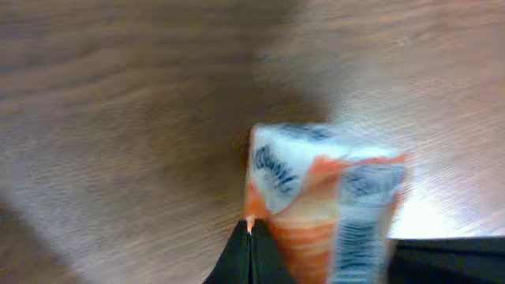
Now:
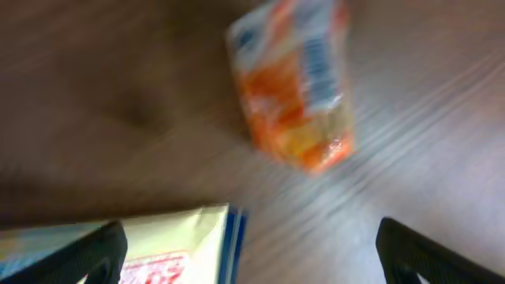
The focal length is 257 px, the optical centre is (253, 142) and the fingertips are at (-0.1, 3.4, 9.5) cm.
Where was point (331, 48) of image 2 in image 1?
[377, 239]
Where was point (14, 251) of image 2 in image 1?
out of view
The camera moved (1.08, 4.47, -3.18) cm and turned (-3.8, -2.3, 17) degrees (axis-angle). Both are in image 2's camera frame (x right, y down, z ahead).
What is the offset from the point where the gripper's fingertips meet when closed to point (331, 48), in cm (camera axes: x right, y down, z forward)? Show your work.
Same point in image 1: (377, 239)
Lens distortion: small
Corrected for the turn = (377, 239) rotated by (3.8, 2.3, -17) degrees = (408, 180)
Parallax in y = 180 − 48 = 132 px
Pixels from centre = 180 − 142 = 38 px
Depth = (focal length × move down − pixels from centre × move ahead) ÷ parallax = (257 × 4.47 − 38 × (-3.18)) ÷ 132 = (1148.79 − (-120.84)) ÷ 132 = 1269.63 ÷ 132 = 9.6 cm
Right of the camera = (x − centre x) × depth ÷ focal length = (331 − 253) × 9.6 ÷ 257 = 2.9 cm
Down from the camera = (y − centre y) × depth ÷ focal length = (48 − 142) × 9.6 ÷ 257 = -3.5 cm
From the fingertips = (right, down, depth) − fingertips = (2.9, -3.5, 9.6) − (-0.1, 3.4, 9.5) = (3.0, -6.9, 0.1) cm
Between the fingers? no
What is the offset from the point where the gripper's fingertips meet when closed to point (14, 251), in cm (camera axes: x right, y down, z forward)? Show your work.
Same point in image 1: out of view, so can't triangulate
Depth by eye ≈ 10.2 cm
Right of the camera = (x − centre x) × depth ÷ focal length = (14 − 253) × 10.2 ÷ 257 = -9.5 cm
Down from the camera = (y − centre y) × depth ÷ focal length = (251 − 142) × 10.2 ÷ 257 = 4.3 cm
From the fingertips = (right, down, depth) − fingertips = (-9.5, 4.3, 10.2) − (-0.1, 3.4, 9.5) = (-9.4, 0.9, 0.7) cm
Between the fingers? no
